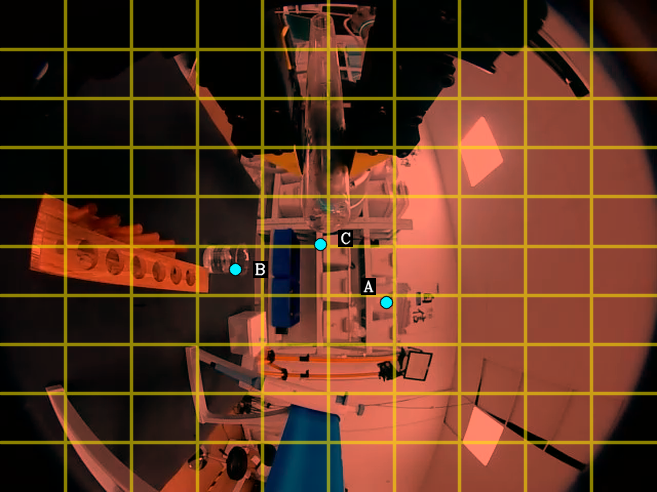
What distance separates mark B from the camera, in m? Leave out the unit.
0.40
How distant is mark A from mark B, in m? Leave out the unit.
1.65
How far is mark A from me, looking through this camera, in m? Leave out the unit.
1.82
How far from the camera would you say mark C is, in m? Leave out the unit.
1.86
